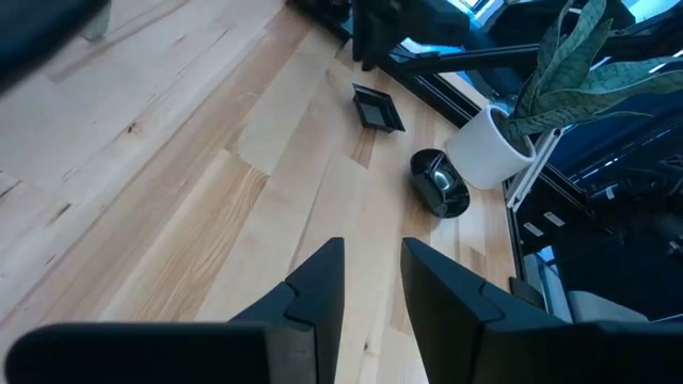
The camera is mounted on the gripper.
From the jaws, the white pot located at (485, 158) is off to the right as seen in the photo.
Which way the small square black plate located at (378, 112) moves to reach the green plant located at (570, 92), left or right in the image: right.
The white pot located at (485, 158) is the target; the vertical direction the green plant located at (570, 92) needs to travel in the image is down.
